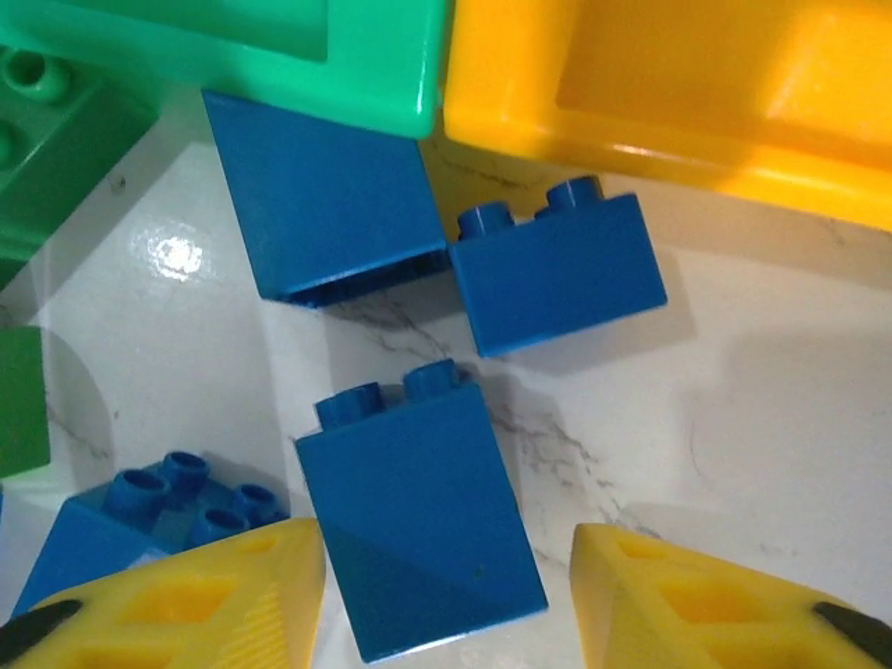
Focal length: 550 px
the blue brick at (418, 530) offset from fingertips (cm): left by 0.5 / up by 0.7 / back by 0.3
